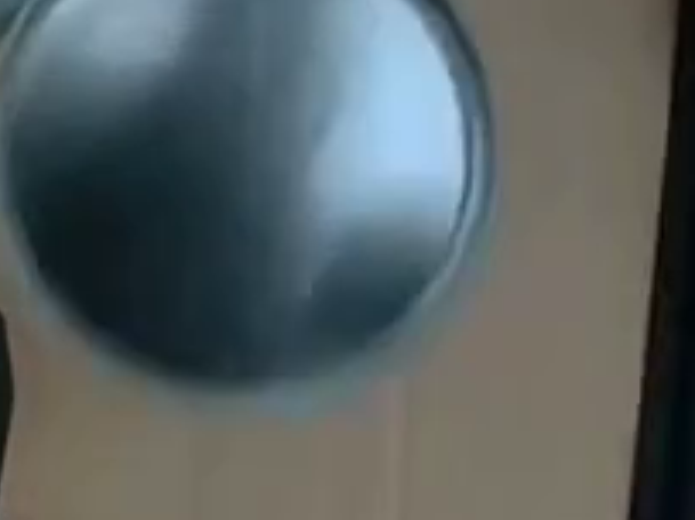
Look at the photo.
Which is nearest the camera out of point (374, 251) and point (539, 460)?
point (374, 251)
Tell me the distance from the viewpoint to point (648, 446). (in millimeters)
I'd estimate 268mm.
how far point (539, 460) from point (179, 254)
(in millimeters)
They're about 143mm apart.
